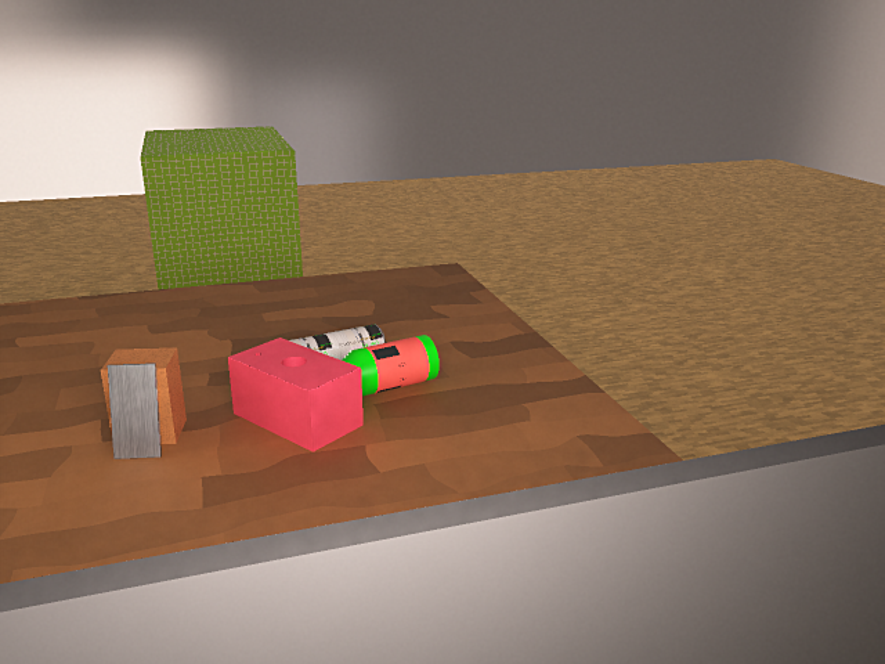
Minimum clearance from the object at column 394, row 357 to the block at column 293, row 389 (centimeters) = 0.7
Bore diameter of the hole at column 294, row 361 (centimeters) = 3.0
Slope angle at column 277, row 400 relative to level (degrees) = 90
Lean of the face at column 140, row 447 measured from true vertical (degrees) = 15
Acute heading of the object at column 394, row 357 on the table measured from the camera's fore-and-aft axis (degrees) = 60
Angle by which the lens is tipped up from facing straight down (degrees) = 68
